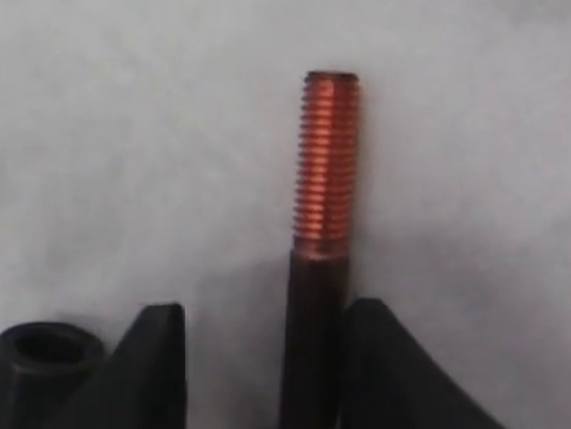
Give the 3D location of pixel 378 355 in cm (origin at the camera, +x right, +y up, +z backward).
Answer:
(1.2, -1.8, -9.9)

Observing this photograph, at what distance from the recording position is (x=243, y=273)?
5.18 inches

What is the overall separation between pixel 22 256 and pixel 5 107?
2.6 cm

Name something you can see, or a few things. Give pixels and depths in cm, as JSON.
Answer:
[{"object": "copper-red bolt", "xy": [320, 250], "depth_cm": 11.3}, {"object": "short black sleeve", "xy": [40, 381], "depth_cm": 11.7}]

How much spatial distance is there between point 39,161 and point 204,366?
1.80 inches

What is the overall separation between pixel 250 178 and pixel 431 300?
1.45 inches

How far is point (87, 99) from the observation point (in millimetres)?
124

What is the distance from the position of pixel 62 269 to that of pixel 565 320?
0.086 metres

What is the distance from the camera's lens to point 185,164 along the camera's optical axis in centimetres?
12.6

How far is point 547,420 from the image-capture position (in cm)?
13.7

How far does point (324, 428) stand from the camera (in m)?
0.117

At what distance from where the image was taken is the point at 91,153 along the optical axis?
0.126 m

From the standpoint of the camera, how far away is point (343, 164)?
0.112m

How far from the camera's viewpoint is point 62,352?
0.130 meters

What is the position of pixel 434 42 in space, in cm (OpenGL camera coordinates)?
(2.4, 2.7, -11.9)
